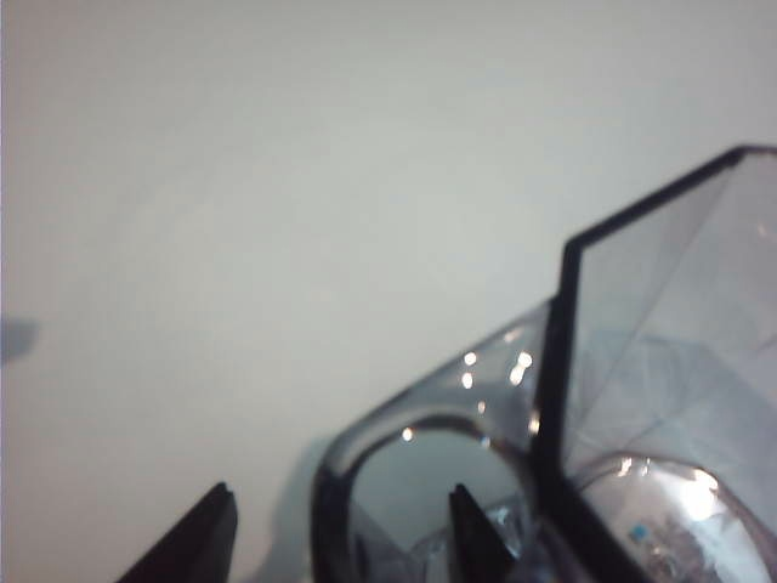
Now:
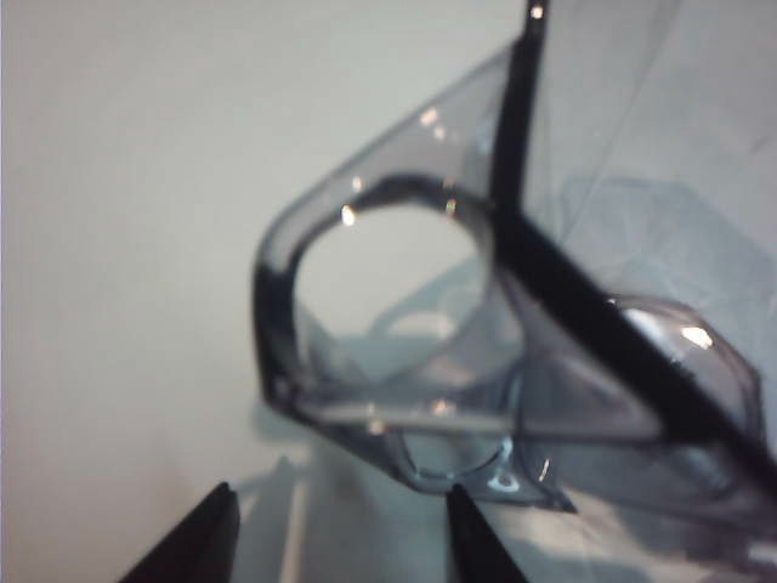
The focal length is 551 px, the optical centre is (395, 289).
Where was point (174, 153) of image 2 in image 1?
[221, 278]
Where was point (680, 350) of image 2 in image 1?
[701, 510]
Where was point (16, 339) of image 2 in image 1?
[56, 452]
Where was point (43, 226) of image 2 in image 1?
[93, 340]
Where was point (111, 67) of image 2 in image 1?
[171, 194]
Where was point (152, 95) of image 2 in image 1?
[206, 222]
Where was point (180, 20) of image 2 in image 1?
[237, 155]
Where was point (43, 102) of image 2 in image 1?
[106, 222]
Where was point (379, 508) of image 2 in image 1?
out of view
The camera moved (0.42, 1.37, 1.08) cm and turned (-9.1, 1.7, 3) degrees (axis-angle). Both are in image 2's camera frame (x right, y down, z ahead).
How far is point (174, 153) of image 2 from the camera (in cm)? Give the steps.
In image 1: (221, 278)
Lens distortion: small
Corrected for the turn = (221, 278) rotated by (9.1, -1.7, -3) degrees = (197, 199)
Disparity in y = 199 - 153 = 46 px
Pixels from centre = 199 - 289 = -90 px
Depth = (focal length * move down - pixels from centre * move ahead) / disparity = (551 * 1.37 - (-90) * 1.08) / 46 = (754.87 - (-97.2)) / 46 = 852.07 / 46 = 18.5 cm
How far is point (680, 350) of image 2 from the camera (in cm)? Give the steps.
In image 1: (701, 510)
Lens distortion: small
Corrected for the turn = (701, 510) rotated by (9.1, -1.7, -3) degrees = (675, 397)
Disparity in y = 397 - 350 = 47 px
Pixels from centre = 397 - 289 = 108 px
Depth = (focal length * move down - pixels from centre * move ahead) / disparity = (551 * 1.37 - 108 * 1.08) / 47 = (754.87 - 116.64) / 47 = 638.23 / 47 = 13.6 cm
